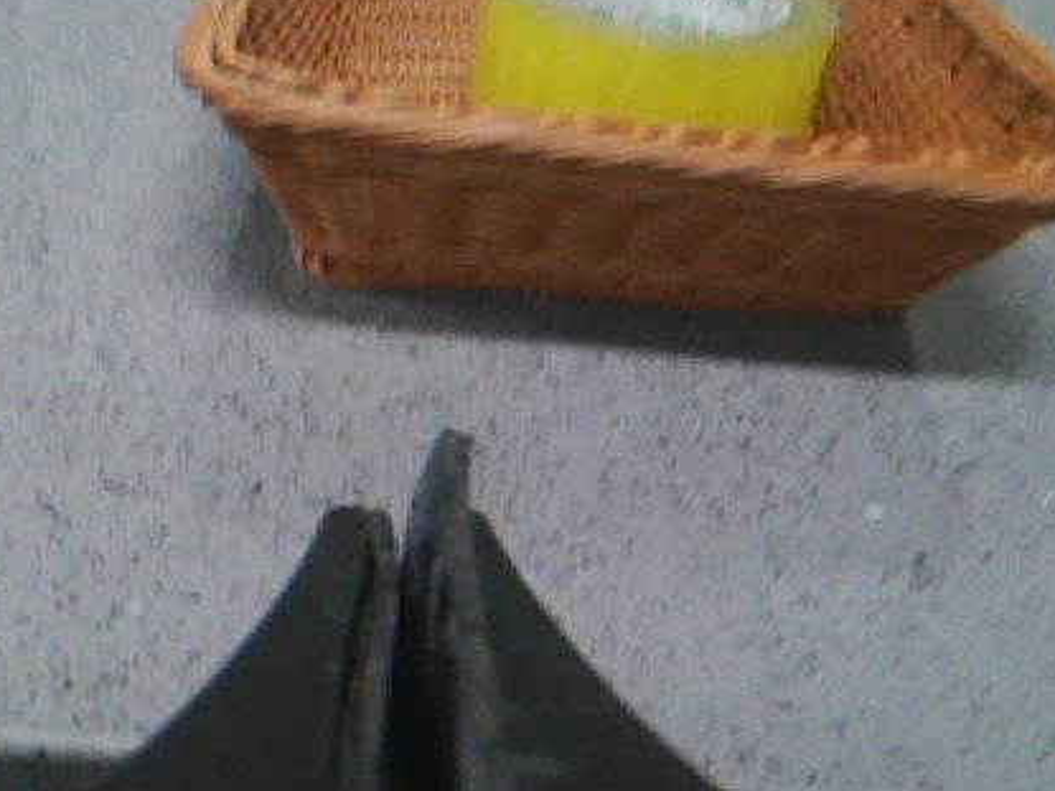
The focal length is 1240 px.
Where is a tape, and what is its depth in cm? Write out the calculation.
Pixel: (603, 26)
Opposite edges: (480, 12), (830, 46)
Apparent size = sqrt((830 - 480)^2 + (46 - 12)^2) = 352 px
Real size ≈ 10.4 cm
Distance from the camera = focal length * real size / apparent size = 1240 * 10.4 / 352 = 36.6 cm
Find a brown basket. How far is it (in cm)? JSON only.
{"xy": [326, 39], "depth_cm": 44.8}
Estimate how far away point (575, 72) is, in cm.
35.8
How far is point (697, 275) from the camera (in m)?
0.334
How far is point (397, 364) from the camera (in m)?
0.317
